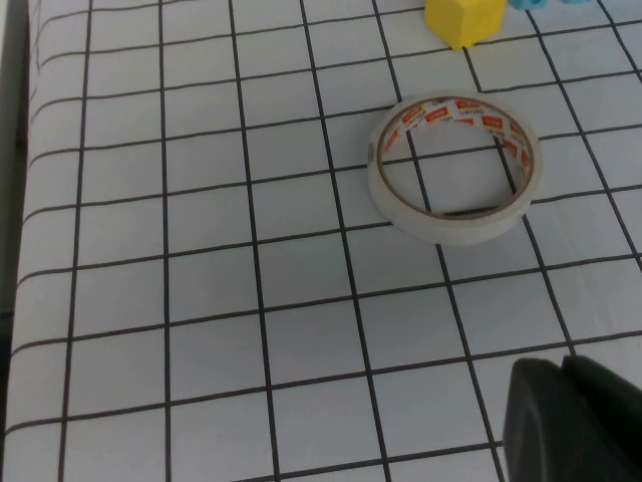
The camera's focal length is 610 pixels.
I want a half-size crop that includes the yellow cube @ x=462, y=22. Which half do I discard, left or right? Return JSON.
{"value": "left"}
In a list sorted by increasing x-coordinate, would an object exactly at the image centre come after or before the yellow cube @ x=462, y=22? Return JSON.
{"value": "before"}
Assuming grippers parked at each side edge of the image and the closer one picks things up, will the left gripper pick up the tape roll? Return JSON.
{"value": "no"}
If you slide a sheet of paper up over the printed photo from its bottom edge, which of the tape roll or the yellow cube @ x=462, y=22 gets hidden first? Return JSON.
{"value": "the tape roll"}
